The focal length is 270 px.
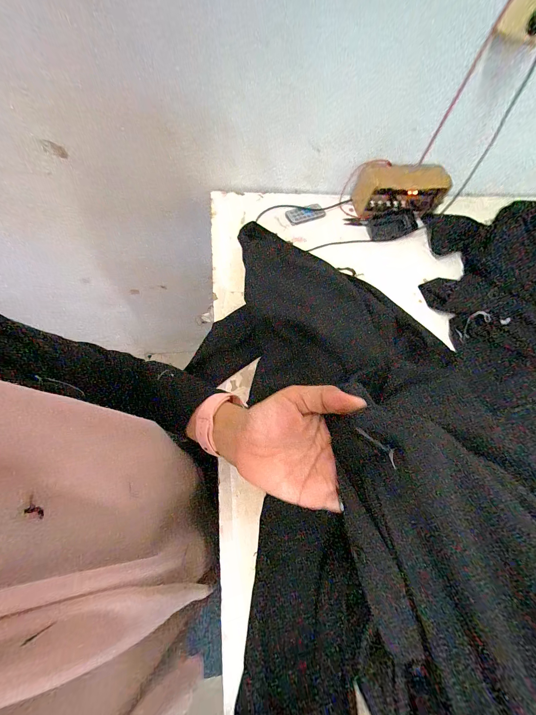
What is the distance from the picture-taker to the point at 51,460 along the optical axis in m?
0.151

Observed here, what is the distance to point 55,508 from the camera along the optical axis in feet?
0.490

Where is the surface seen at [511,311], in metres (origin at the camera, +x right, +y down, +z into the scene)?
(0.397, -0.075, 0.439)

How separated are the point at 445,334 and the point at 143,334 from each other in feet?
1.749

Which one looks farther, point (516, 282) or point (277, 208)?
point (277, 208)

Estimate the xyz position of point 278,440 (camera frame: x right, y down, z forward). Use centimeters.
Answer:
(0.8, 6.6, 21.3)

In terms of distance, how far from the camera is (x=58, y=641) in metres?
0.132

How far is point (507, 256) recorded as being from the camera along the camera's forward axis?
1.550 feet

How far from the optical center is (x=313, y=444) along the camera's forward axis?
215 millimetres

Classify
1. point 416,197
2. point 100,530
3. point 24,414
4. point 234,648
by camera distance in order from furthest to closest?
point 416,197 > point 234,648 > point 100,530 > point 24,414

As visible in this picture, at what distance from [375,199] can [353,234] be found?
81 mm

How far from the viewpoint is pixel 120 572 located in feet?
0.559

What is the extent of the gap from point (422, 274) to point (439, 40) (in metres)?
0.332

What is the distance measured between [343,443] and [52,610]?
0.330m

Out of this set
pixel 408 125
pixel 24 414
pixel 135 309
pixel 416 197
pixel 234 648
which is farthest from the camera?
pixel 416 197

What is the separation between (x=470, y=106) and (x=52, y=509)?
775mm

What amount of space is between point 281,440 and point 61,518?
143 millimetres

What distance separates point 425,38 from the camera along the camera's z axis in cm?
38.7

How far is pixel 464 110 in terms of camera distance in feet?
1.564

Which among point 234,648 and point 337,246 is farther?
point 337,246

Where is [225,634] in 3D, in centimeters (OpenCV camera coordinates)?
(-4.6, 30.4, 29.6)

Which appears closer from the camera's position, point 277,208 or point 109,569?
point 109,569

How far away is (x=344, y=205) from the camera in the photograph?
57.8cm
